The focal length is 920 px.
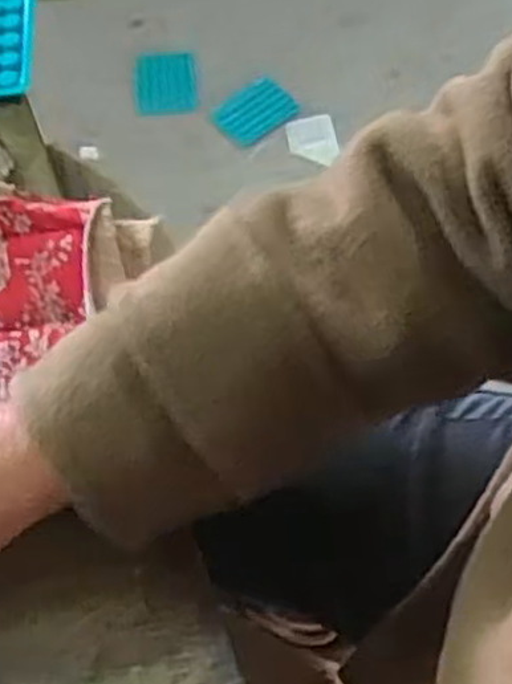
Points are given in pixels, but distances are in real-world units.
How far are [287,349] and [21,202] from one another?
0.214 meters

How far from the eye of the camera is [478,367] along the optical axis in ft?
1.096

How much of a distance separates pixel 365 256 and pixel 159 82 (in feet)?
4.078

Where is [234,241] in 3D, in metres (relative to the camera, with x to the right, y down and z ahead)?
(-0.008, -0.033, 0.312)

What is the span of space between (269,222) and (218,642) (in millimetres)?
172

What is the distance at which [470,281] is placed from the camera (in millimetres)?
314

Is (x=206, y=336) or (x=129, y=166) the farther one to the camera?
(x=129, y=166)

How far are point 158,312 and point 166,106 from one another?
123.8 centimetres

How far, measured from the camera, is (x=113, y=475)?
0.304m

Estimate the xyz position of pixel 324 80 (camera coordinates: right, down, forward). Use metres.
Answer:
(0.107, -0.413, 1.501)

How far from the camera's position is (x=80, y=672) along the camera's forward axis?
36.0cm

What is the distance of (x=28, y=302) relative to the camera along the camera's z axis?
432mm

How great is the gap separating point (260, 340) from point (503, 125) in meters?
0.104

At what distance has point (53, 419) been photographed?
11.70 inches

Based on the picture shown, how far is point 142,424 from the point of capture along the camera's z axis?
0.995ft

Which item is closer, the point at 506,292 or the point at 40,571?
the point at 506,292

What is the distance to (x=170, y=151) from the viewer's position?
145.3 centimetres

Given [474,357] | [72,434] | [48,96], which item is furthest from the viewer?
[48,96]

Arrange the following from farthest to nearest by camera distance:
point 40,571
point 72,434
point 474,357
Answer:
point 40,571 → point 474,357 → point 72,434

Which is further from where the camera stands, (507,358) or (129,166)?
(129,166)

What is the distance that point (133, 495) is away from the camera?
1.027ft

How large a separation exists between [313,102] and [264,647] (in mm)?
926

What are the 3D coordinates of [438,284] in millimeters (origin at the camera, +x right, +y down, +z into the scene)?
(61, -19, 311)
